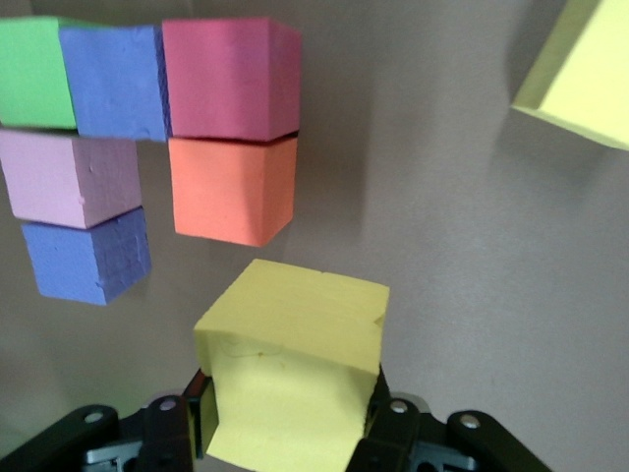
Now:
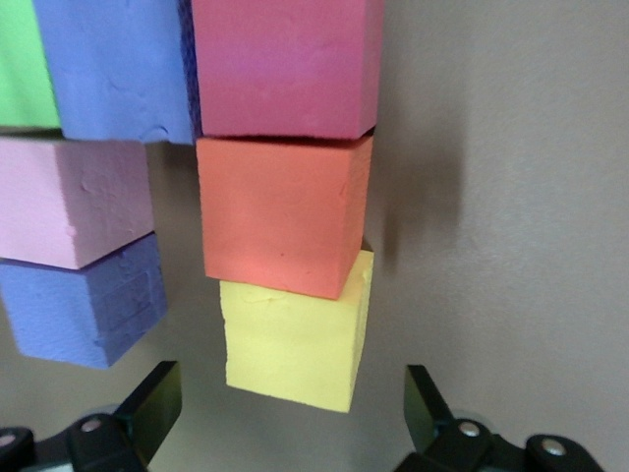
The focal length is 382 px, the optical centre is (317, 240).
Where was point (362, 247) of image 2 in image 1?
[293, 217]
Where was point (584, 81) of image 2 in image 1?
[433, 104]
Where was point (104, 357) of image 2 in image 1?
[103, 295]
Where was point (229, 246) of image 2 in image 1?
[191, 211]
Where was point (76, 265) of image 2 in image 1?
[84, 226]
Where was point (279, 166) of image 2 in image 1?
[222, 157]
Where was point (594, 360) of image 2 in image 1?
[458, 303]
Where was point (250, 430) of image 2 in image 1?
hidden
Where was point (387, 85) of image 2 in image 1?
[306, 102]
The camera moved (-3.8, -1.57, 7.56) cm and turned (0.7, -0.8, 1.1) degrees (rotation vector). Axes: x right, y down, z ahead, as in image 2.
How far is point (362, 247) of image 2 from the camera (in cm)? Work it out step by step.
Same point in image 1: (293, 217)
Lens distortion: small
Without the rotation = (293, 217) rotated by (-0.7, 0.8, -1.1) degrees = (298, 222)
Shift in x = 298 − 362 = -64 px
Pixels from centre = 298 − 317 = -19 px
Depth = (focal length × move right − pixels from centre × move ahead) ÷ shift = (382 × (-3.8) − (-19) × 7.56) ÷ (-64) = (-1451.6 − (-143.64)) ÷ (-64) = -1307.96 ÷ (-64) = 20.4 cm
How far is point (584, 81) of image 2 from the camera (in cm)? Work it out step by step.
Same point in image 1: (433, 104)
Lens distortion: small
Without the rotation = (433, 104) rotated by (-0.7, 0.8, -1.1) degrees = (436, 106)
Shift in x = 436 − 584 = -148 px
Pixels from centre = 436 − 317 = 119 px
Depth = (focal length × move right − pixels from centre × move ahead) ÷ shift = (382 × (-3.8) − 119 × 7.56) ÷ (-148) = (-1451.6 − 899.64) ÷ (-148) = -2351.24 ÷ (-148) = 15.9 cm
